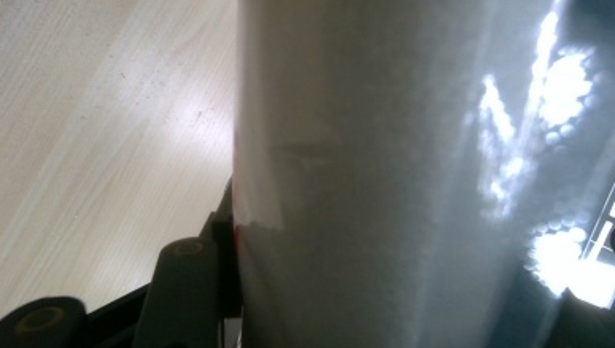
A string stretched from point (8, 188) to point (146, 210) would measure 0.149 m.
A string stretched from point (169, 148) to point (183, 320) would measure 0.277 m.
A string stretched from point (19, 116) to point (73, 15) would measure 0.056 m.
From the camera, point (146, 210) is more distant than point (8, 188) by 0.147 m.
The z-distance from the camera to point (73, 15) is 0.164 m.
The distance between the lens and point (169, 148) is 0.306 m.
